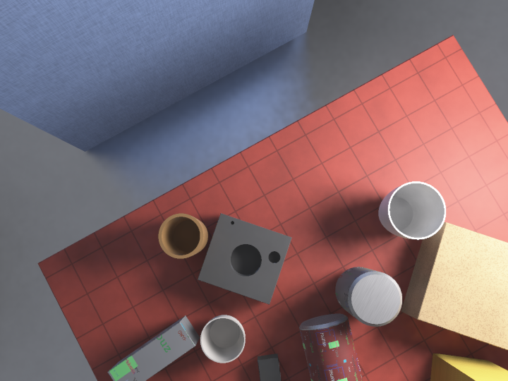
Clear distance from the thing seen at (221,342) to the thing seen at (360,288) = 150mm
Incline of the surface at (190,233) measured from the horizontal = 0 deg
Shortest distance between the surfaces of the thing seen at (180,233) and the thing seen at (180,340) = 93mm
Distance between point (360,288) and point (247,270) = 178mm
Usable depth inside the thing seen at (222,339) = 52mm
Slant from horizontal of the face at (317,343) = 29 deg
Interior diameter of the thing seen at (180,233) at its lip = 54mm
